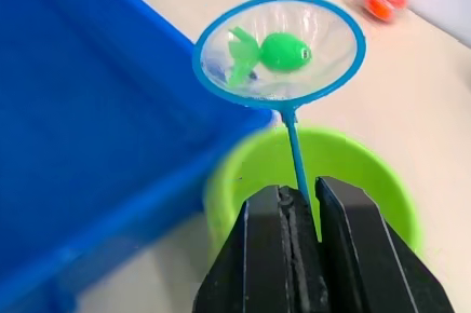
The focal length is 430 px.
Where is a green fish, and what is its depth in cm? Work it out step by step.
Pixel: (282, 53)
Opposite edges: (231, 56), (310, 58)
Apparent span = sqrt((310 - 231)^2 + (58 - 56)^2) = 79 px
True span ≈ 3.4 cm
Distance = focal length * true span / apparent span = 430 * 3.4 / 79 = 18.5 cm
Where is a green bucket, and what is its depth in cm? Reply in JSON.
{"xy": [349, 166], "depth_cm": 26.7}
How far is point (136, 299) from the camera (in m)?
0.26
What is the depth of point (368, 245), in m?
0.07
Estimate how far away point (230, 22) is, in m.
0.19
